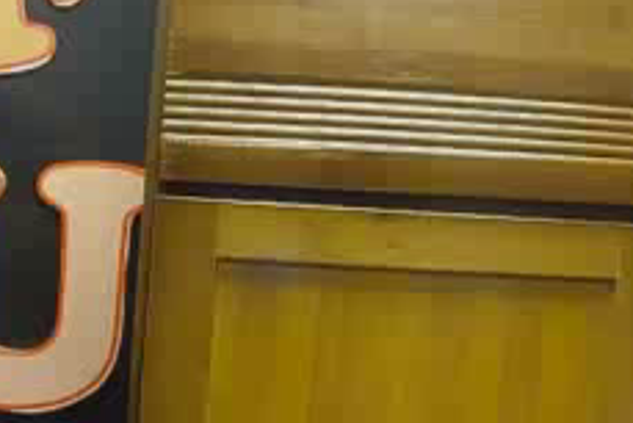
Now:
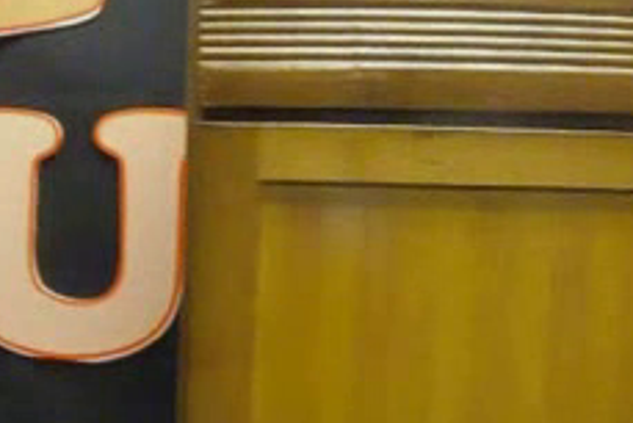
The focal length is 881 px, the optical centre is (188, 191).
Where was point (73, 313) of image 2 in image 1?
[8, 363]
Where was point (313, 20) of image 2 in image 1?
[280, 97]
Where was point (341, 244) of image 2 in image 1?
[295, 322]
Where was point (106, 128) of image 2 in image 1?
[50, 179]
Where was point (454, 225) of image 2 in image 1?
[410, 307]
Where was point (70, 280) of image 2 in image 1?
[6, 330]
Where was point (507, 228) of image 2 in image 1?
[461, 311]
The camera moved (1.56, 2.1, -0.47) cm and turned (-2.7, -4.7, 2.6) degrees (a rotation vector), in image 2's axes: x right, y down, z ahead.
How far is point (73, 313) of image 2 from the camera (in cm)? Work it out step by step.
In image 1: (8, 363)
Lens distortion: too large to triangulate
Estimated depth: about 98.7 cm
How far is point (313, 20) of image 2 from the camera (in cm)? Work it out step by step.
In image 1: (280, 97)
Lens distortion: too large to triangulate
Estimated depth: about 44.3 cm
